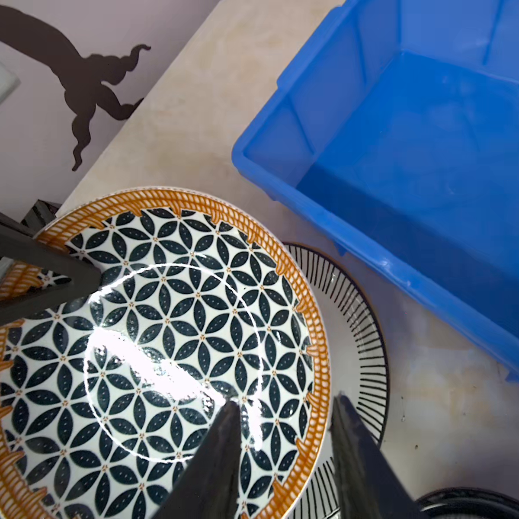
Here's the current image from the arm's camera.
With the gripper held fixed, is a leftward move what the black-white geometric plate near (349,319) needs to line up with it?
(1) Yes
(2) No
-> (1) Yes
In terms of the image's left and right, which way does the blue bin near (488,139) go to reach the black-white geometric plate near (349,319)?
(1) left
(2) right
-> (1) left
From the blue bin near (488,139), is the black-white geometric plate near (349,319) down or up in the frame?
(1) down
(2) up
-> (1) down
